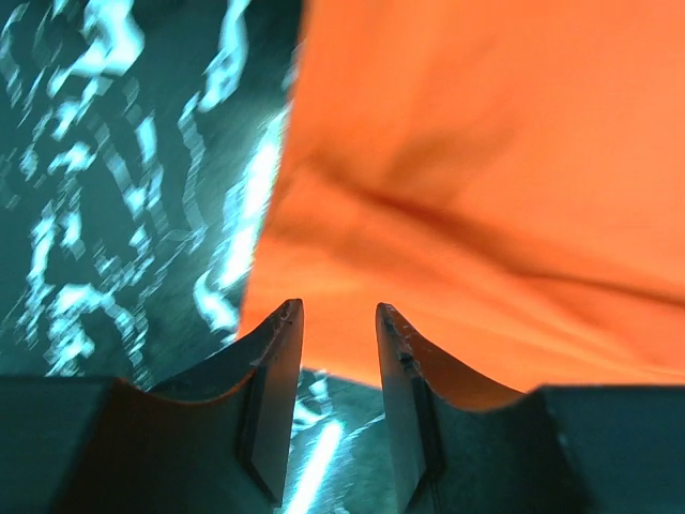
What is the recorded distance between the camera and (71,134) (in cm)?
20.1

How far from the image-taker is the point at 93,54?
18.8 centimetres

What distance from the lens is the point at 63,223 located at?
0.217 metres

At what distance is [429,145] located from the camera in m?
0.186

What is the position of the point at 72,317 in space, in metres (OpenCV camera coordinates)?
(-0.155, 0.032, 0.236)

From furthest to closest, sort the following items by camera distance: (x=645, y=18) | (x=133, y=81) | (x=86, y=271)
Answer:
1. (x=86, y=271)
2. (x=133, y=81)
3. (x=645, y=18)

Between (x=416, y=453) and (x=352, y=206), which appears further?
(x=352, y=206)

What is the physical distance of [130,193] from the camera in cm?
20.8

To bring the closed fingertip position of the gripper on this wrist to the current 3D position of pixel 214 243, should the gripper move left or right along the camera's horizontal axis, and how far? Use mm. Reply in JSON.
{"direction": "left", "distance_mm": 64}

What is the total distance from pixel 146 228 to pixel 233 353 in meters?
0.145

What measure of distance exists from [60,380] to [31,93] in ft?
0.732

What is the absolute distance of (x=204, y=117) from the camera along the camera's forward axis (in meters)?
0.192

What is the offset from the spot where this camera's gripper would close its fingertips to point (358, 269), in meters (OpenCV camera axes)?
(0.009, -0.015, 0.060)

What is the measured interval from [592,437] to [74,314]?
0.876 feet

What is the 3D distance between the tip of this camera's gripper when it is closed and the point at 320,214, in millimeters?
68

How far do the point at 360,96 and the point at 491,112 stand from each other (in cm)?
5.7

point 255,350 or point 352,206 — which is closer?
point 255,350

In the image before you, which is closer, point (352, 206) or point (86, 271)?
point (352, 206)

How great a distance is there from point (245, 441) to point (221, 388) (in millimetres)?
10

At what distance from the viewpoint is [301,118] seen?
0.189 m

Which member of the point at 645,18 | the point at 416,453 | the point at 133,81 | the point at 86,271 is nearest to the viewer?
the point at 416,453

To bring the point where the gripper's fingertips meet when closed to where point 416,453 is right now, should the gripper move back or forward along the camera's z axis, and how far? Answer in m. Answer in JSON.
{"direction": "back", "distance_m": 0.069}

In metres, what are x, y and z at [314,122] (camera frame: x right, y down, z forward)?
(-0.014, -0.063, 0.189)

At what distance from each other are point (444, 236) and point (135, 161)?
0.154 meters

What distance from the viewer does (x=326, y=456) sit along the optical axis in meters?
0.252

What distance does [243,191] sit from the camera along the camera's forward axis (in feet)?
0.663

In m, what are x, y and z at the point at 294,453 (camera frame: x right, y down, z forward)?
(-0.030, 0.117, 0.253)
